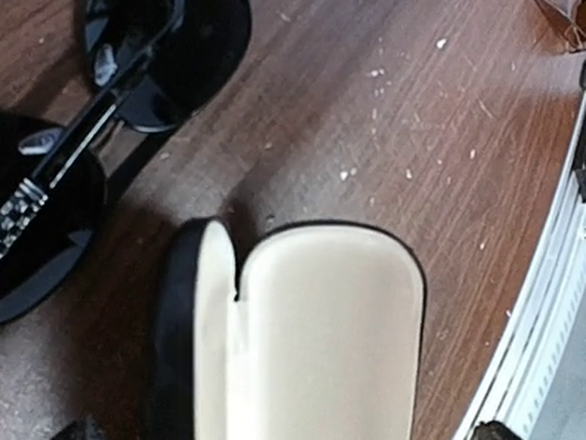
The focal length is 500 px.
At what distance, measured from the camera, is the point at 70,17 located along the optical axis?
0.403 ft

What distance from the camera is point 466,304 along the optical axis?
0.892ft

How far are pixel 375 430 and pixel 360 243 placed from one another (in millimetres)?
65

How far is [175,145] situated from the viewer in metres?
0.149

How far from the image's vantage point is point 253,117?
0.551ft

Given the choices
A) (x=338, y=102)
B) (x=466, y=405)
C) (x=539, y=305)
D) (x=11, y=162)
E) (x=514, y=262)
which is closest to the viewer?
(x=11, y=162)

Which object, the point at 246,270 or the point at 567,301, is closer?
the point at 246,270

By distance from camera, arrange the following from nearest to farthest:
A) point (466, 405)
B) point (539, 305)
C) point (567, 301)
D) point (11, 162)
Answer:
point (11, 162) < point (466, 405) < point (539, 305) < point (567, 301)

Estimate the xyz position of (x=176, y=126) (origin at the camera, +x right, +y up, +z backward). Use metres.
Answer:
(-0.035, 0.028, -0.145)

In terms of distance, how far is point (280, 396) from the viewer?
0.161 m

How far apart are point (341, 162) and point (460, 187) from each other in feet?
0.315

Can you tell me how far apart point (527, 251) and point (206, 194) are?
260mm

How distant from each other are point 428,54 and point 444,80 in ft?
0.059

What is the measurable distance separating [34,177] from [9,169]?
1.2 cm

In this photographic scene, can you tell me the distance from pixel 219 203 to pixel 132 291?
0.132 feet

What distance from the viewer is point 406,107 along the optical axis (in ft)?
0.735

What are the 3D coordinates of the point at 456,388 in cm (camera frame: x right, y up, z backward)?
(9.7, -10.0, -27.4)

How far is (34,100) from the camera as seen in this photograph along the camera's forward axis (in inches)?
4.70

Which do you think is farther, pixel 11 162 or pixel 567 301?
pixel 567 301

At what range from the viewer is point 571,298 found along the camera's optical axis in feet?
1.324

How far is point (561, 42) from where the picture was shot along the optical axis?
37.5 cm

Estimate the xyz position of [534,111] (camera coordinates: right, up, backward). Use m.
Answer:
(0.177, 0.077, -0.329)
